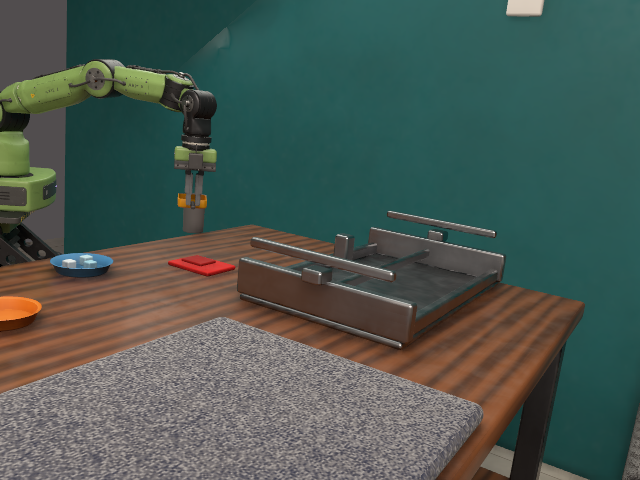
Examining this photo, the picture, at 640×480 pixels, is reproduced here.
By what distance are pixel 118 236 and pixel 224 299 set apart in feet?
7.041

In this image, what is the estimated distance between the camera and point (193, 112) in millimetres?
1352

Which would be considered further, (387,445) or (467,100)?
(467,100)

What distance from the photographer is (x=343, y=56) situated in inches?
94.92

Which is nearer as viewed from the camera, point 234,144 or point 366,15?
point 366,15

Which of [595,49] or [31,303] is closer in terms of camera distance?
[31,303]

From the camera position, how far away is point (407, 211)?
2348mm

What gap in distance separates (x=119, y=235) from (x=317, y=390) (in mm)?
2645

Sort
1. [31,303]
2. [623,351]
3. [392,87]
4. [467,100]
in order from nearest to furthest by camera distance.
1. [31,303]
2. [623,351]
3. [467,100]
4. [392,87]

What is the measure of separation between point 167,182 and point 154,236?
0.999ft

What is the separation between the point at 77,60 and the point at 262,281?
2551 mm

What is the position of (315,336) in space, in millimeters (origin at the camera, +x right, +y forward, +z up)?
(-9, 1167, -188)

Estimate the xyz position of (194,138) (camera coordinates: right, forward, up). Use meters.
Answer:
(-0.287, 1.367, 0.232)

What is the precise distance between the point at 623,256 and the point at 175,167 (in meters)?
1.467

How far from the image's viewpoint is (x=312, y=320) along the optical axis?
1234 mm

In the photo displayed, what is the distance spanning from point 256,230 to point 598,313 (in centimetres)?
119.9

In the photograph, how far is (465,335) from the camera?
4.133 feet

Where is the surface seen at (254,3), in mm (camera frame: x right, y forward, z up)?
(-285, 2607, 1030)

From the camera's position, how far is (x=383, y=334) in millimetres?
1150

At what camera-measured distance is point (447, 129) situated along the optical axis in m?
2.222

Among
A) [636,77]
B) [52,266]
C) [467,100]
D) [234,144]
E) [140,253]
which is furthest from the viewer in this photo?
[234,144]

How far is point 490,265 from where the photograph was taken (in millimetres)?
1662

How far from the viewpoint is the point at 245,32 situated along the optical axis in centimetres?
265.2
